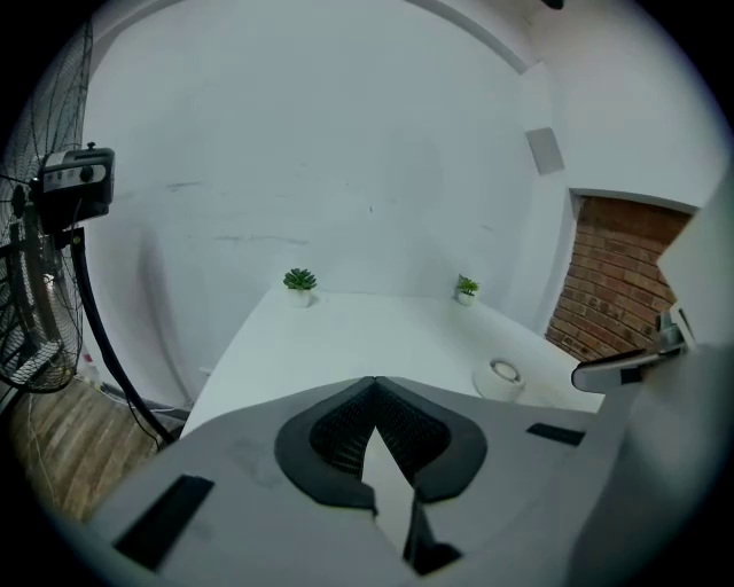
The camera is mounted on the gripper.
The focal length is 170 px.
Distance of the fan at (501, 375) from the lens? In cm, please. About 18.6 centimetres.
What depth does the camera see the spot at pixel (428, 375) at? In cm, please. 23.7 centimetres or so.
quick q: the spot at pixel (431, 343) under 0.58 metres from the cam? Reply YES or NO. YES.
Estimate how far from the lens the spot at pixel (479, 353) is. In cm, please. It's roughly 30.8 centimetres from the lens.
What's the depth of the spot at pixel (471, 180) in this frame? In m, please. Maybe 0.489 metres.
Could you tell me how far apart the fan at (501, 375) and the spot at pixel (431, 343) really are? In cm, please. Estimated: 14.9 centimetres.
